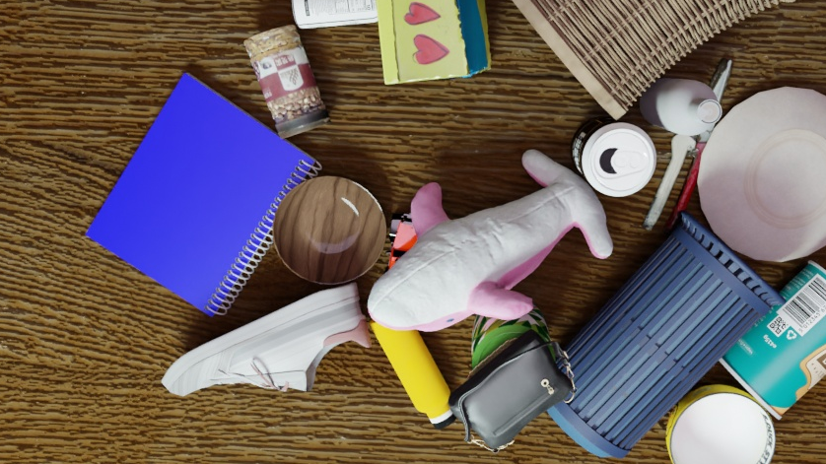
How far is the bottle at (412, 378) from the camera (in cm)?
100.7
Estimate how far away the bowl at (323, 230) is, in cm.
97.2
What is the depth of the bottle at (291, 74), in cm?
93.2
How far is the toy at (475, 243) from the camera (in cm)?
93.8
